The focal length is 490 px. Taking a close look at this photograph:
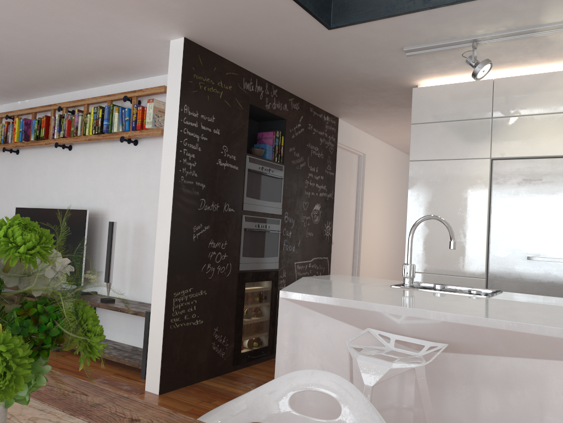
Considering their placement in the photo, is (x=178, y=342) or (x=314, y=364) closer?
(x=314, y=364)

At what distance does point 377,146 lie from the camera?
653 centimetres

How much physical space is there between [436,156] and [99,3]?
8.83 feet

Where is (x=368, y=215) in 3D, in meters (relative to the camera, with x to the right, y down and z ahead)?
(1.12, 0.05, 6.31)

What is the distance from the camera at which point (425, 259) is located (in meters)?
3.93

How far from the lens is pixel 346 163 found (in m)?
5.93

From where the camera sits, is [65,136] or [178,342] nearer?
[178,342]

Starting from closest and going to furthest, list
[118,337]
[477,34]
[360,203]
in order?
[477,34], [118,337], [360,203]

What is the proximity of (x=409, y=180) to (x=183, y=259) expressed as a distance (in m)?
1.95

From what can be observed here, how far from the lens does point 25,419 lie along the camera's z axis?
1.00 metres

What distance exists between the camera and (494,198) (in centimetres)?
370

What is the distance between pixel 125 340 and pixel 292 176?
7.05 ft

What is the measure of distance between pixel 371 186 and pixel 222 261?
3.09 metres

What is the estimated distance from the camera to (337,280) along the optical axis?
280cm

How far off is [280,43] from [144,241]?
208 centimetres

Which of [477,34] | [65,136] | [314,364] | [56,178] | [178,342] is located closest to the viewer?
[314,364]

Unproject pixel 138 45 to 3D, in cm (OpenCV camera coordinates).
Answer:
(-108, -125, 368)

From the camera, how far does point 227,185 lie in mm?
3910

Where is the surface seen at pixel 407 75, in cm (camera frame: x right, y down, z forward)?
(103, -111, 398)

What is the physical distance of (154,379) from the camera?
11.1ft

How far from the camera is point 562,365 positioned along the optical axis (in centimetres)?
179

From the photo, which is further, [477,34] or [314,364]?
[477,34]

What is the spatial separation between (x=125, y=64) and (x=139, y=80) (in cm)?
39
